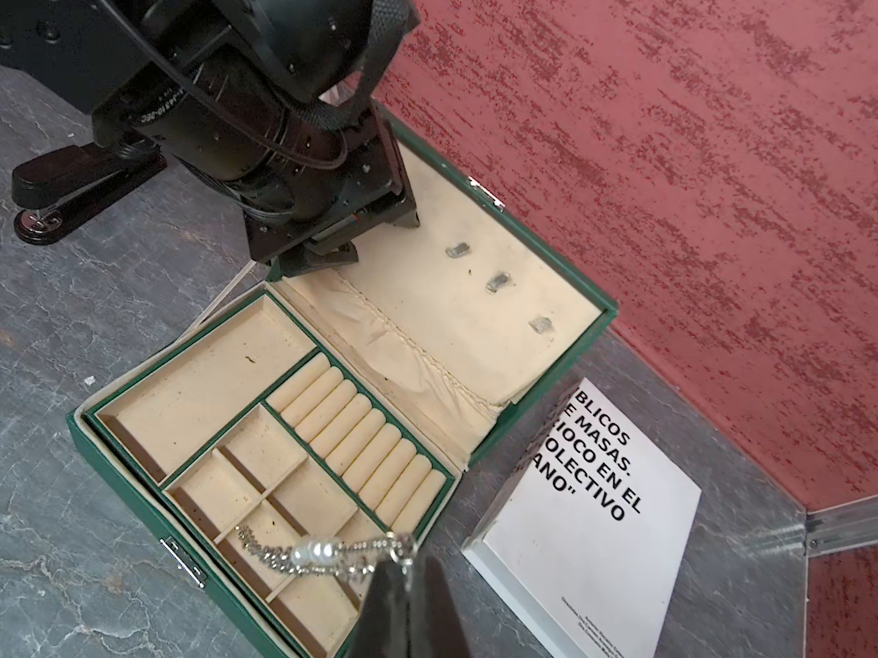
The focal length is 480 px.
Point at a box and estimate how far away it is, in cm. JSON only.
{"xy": [313, 415], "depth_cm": 37.1}
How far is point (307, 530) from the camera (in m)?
0.34
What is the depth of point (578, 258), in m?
0.67
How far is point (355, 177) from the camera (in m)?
0.28
